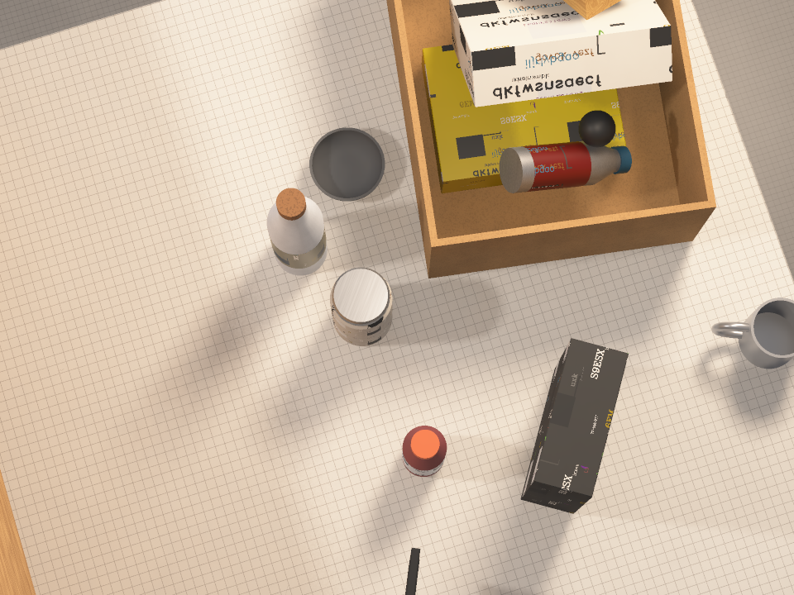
lens-to-bowl @ x=346, y=164 distance (cm) = 229
the bottle @ x=423, y=450 camera distance (cm) = 212
the box @ x=575, y=426 distance from lens (cm) = 203
pixel x=339, y=312 camera range (cm) = 213
the bowl @ x=346, y=164 to the box @ x=575, y=426 dist (cm) = 45
pixel x=425, y=107 distance from viewpoint (cm) = 231
pixel x=295, y=328 depth value (cm) = 226
